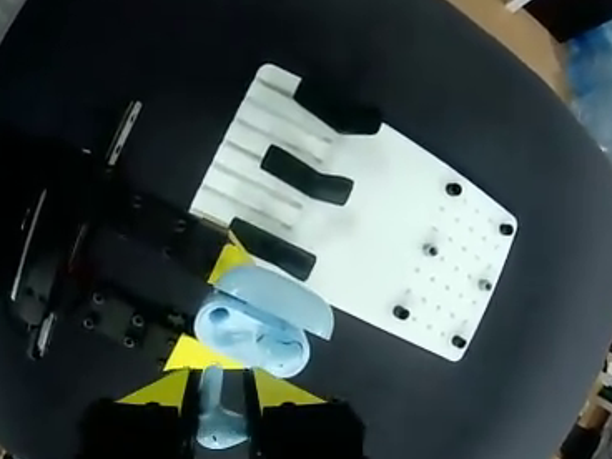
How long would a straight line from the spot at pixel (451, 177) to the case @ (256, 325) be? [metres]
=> Roughly 0.249 metres in a straight line.
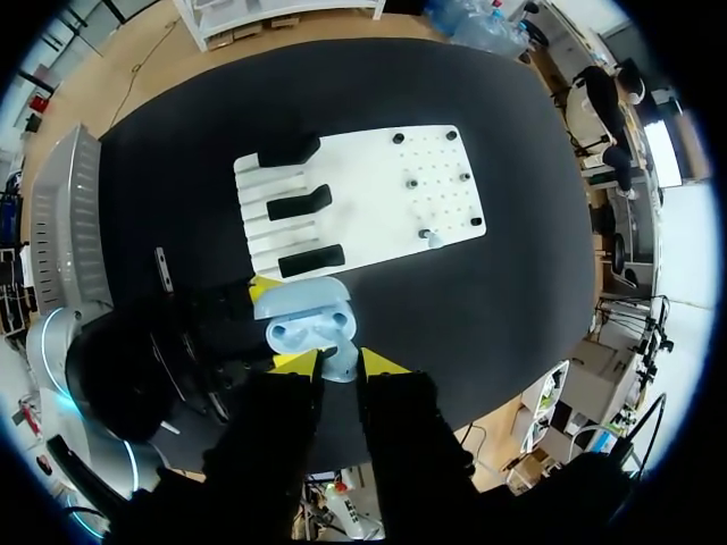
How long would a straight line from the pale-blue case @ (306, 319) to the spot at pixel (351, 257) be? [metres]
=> Roughly 0.152 metres in a straight line.
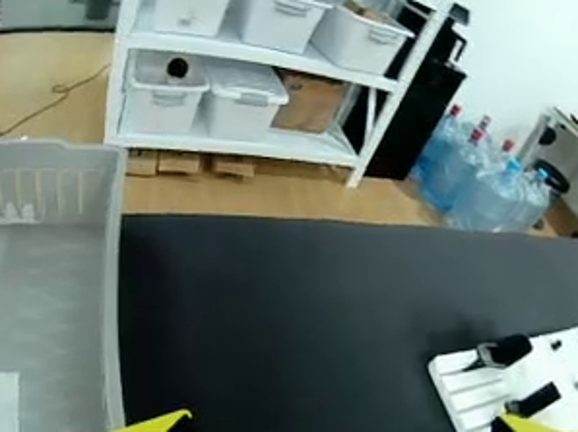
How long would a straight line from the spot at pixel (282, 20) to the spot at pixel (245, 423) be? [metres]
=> Roughly 1.400 metres in a straight line.
